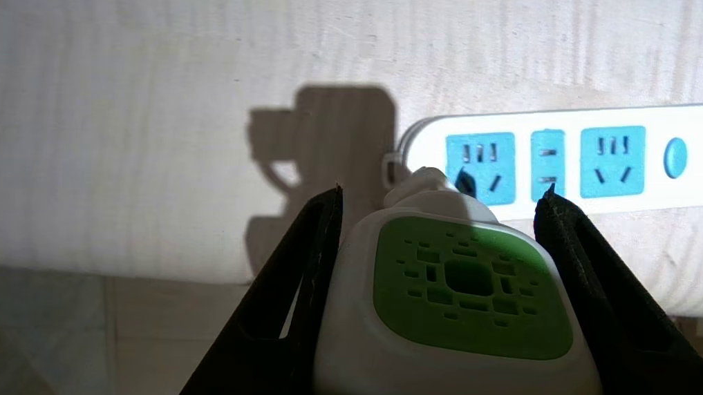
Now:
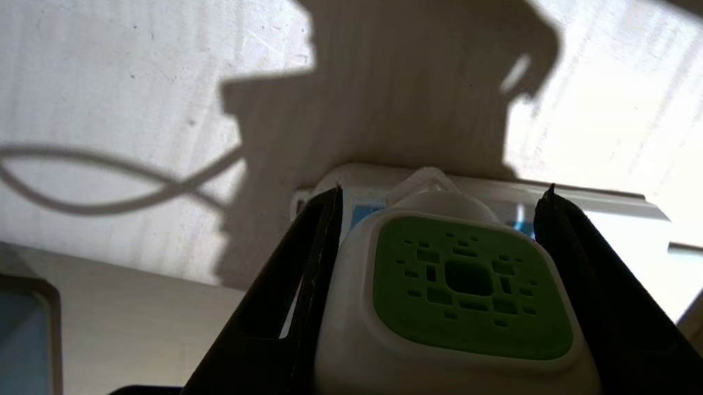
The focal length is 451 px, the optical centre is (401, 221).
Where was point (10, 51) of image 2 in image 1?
[145, 78]
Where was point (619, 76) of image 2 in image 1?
[637, 1]
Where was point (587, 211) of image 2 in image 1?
[654, 112]
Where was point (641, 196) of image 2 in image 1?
[697, 105]
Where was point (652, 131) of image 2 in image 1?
[684, 42]
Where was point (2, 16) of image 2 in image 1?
[140, 51]
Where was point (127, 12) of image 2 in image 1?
[232, 29]
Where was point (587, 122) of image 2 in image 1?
[624, 45]
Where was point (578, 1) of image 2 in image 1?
out of view
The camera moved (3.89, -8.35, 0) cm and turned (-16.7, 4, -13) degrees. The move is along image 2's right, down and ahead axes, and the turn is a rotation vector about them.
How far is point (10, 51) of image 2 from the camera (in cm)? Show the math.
Match in image 1: (145, 78)
Lens distortion: small
Without the rotation = (145, 78) rotated by (16.7, -4, 13) degrees = (115, -173)
Parallax in y = -173 - 51 = -224 px
Pixels from centre = -173 - 221 = -394 px
Depth = (focal length * move down - pixels from centre * move ahead) / parallax = (451 * (-8.35) - (-394) * 0) / (-224) = (-3765.85 - 0) / (-224) = -3765.85 / (-224) = 16.8 cm
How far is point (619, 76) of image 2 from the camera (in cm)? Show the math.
Match in image 1: (637, 1)
Lens distortion: small
Without the rotation = (637, 1) rotated by (16.7, -4, 13) degrees = (704, -108)
Parallax in y = -108 - 76 = -184 px
Pixels from centre = -108 - 221 = -329 px
Depth = (focal length * move down - pixels from centre * move ahead) / parallax = (451 * (-8.35) - (-329) * 0) / (-184) = (-3765.85 - 0) / (-184) = -3765.85 / (-184) = 20.5 cm
